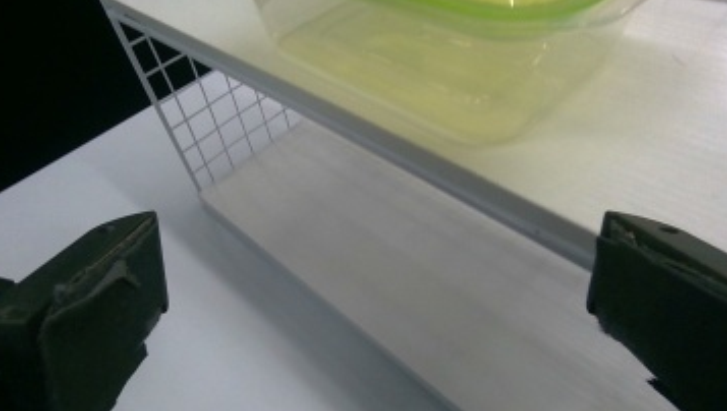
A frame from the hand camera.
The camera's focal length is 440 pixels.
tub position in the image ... (436, 49)
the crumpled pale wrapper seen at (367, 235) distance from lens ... can't see any crumpled pale wrapper
